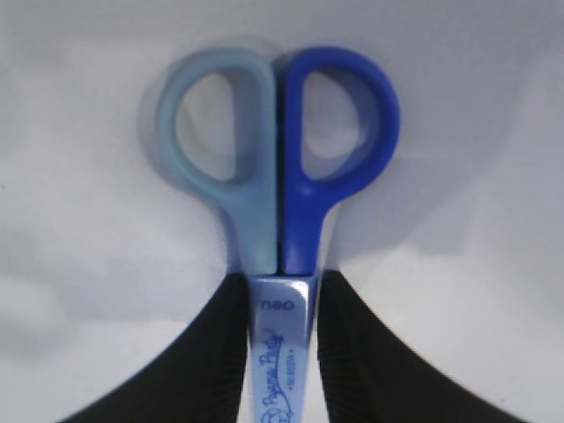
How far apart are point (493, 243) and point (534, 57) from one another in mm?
47

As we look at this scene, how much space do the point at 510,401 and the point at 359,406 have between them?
9.7 centimetres

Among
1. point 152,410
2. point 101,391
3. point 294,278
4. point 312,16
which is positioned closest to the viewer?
point 152,410

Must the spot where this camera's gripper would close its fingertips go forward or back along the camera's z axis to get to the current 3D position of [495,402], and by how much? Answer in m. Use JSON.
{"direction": "forward", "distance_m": 0.020}

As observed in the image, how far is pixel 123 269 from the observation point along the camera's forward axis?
4.50 inches

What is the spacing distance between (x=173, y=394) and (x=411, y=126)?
2.87 inches

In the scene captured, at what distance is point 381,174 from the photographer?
0.104 meters

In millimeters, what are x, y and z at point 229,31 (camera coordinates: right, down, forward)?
(-11, -33, 89)

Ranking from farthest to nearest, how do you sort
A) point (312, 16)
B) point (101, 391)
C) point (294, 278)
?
point (101, 391), point (294, 278), point (312, 16)

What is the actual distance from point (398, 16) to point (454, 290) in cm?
7.4

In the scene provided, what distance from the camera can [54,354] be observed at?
127 mm

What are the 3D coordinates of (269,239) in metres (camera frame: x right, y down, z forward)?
(-0.004, 0.011, 0.106)

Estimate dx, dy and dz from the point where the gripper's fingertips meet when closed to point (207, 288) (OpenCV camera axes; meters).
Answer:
(-0.020, 0.000, -0.003)

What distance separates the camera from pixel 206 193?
0.334 ft

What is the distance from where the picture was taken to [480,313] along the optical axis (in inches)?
4.88

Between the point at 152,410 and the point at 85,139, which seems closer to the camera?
the point at 152,410

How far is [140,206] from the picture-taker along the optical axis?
106 millimetres

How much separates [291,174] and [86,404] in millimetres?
102

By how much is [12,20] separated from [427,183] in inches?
3.81

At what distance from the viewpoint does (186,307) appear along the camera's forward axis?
0.121 metres

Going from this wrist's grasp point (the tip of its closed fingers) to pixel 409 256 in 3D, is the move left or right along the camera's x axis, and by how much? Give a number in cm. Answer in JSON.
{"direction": "right", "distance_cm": 3.4}

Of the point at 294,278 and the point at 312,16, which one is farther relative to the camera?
the point at 294,278

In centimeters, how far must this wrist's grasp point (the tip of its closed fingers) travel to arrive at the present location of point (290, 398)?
3.5

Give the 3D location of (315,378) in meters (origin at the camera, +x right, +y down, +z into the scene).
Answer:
(0.010, 0.057, 0.134)

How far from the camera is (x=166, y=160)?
0.328ft

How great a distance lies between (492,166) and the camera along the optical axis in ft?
0.341
